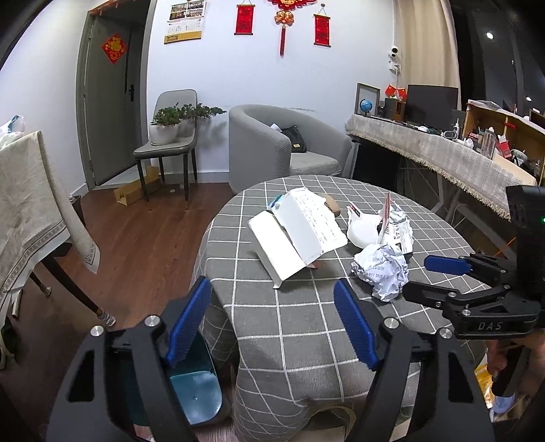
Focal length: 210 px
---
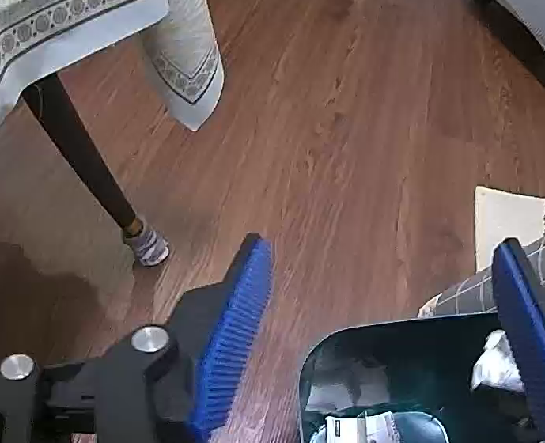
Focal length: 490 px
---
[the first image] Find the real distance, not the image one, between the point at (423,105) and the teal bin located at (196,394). 215cm
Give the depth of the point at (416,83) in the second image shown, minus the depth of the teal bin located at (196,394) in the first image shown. 56cm
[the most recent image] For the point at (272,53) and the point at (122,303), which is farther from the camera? the point at (272,53)
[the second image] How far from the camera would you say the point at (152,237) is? 70cm
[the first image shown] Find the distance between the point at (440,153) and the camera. 72cm
